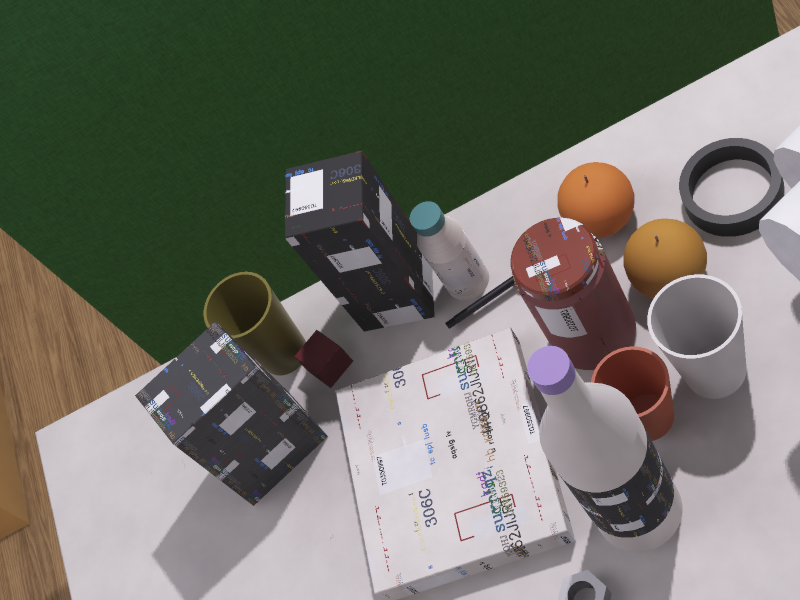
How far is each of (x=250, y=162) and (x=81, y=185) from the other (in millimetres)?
214

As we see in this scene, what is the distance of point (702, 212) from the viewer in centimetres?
128.6

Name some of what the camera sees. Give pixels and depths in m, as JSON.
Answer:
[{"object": "cube", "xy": [323, 358], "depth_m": 1.346}]

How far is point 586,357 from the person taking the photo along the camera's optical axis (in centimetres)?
124.9

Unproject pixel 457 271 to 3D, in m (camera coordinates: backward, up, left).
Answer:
(-1.315, 0.027, -0.055)

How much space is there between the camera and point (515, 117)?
186.9 cm

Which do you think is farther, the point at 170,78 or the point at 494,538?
the point at 170,78

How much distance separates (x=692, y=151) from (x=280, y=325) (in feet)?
1.427

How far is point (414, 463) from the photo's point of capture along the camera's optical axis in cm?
126.3

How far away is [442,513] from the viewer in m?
1.231

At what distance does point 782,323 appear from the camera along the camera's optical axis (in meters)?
1.233

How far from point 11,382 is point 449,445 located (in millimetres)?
1568

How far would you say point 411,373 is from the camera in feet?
4.294

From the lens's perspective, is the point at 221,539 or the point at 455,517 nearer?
the point at 455,517

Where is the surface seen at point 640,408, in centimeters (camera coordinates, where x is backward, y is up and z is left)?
(-123.9, -9.7, -21.5)

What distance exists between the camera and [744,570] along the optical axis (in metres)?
1.144

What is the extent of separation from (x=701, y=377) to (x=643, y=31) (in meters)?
0.775
